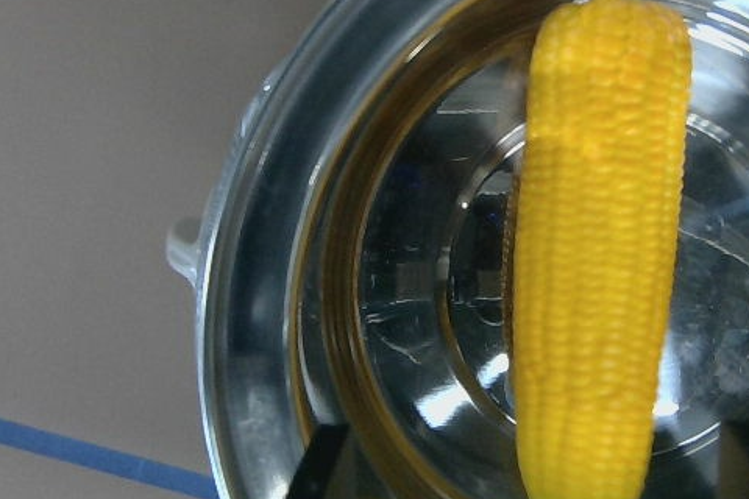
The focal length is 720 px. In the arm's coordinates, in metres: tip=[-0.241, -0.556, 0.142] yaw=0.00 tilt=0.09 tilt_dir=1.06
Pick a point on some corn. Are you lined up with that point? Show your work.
Corn: pixel (607, 94)
Where the gripper would land: (514, 394)
Offset right in the image ~ 0.024 m
Offset up in the image ~ 0.082 m
Image right, in the arm's axes = (cos(yaw), sin(yaw)) = (cos(0.00), sin(0.00)) = (1.000, 0.000)
Image up, in the arm's axes = (-sin(yaw), cos(yaw)) = (0.000, 1.000)
Move = offset right * image right + offset up * image up = 0.024 * (1.000, 0.000) + 0.082 * (0.000, 1.000) = (0.024, 0.082) m
New position = tip + move = (-0.241, -0.556) + (0.024, 0.082) = (-0.217, -0.474) m
Length of the move = sqrt(0.024**2 + 0.082**2) = 0.085 m
Lined up (within 0.02 m)? 0.085 >= 0.02, so no
